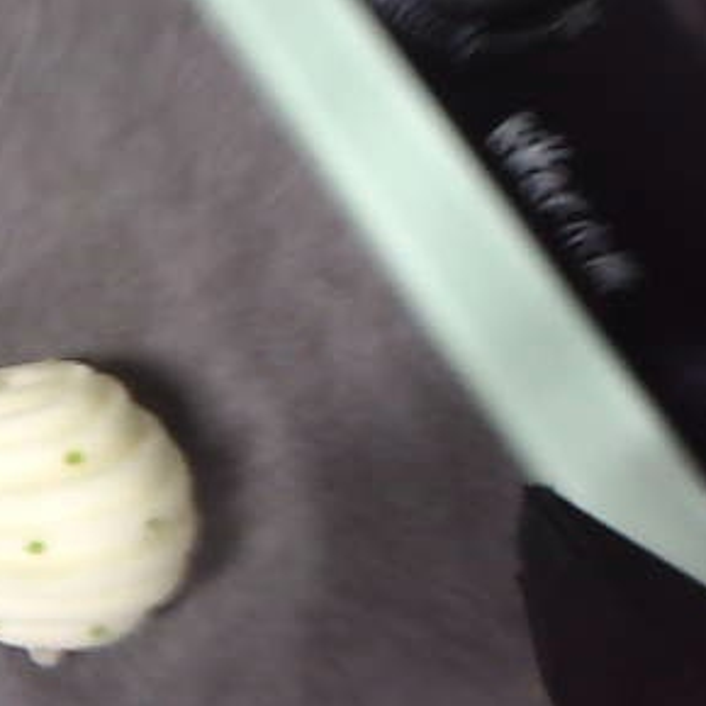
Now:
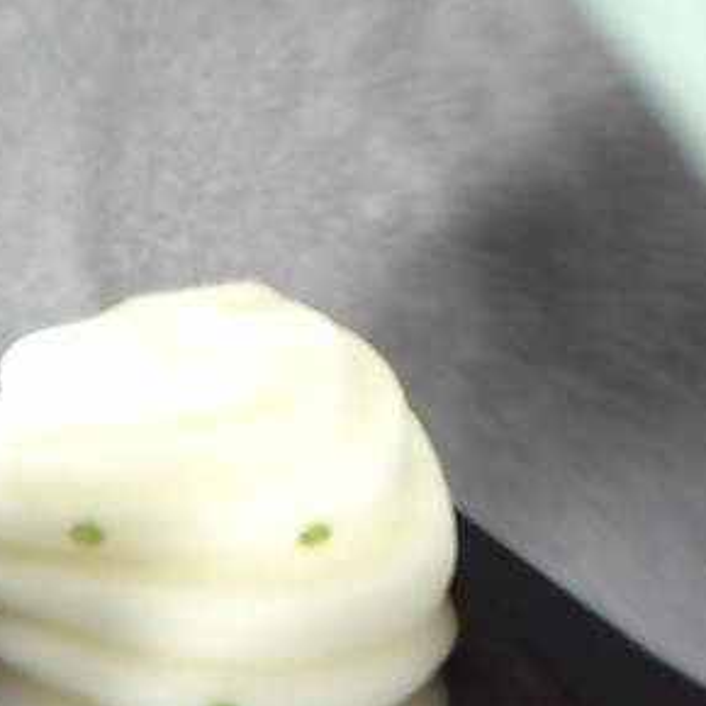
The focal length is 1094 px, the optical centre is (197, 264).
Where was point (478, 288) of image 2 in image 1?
[307, 519]
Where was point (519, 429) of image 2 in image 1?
[346, 667]
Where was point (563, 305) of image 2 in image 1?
[389, 541]
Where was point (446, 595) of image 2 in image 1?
on the gripper
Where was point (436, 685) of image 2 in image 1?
on the gripper
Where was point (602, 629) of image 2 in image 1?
on the gripper
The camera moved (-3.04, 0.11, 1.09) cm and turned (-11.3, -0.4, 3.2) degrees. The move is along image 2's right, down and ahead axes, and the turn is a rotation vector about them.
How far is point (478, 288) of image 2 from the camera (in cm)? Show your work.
Match in image 1: (307, 519)
Lens distortion: small
Without the rotation = (307, 519) rotated by (11.3, 0.4, -3.2) degrees = (320, 292)
Disparity in x = 320 - 478 = -158 px
Pixels from centre = 320 - 197 = 123 px
Depth = (focal length * move right - pixels from centre * move ahead) / disparity = (1094 * (-3.04) - 123 * 1.09) / (-158) = (-3325.76 - 134.07) / (-158) = -3459.83 / (-158) = 21.9 cm
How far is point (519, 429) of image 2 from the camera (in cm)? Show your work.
Match in image 1: (346, 667)
Lens distortion: small
Without the rotation = (346, 667) rotated by (11.3, 0.4, -3.2) degrees = (362, 428)
Disparity in x = 362 - 519 = -157 px
Pixels from centre = 362 - 197 = 165 px
Depth = (focal length * move right - pixels from centre * move ahead) / disparity = (1094 * (-3.04) - 165 * 1.09) / (-157) = (-3325.76 - 179.85) / (-157) = -3505.61 / (-157) = 22.3 cm
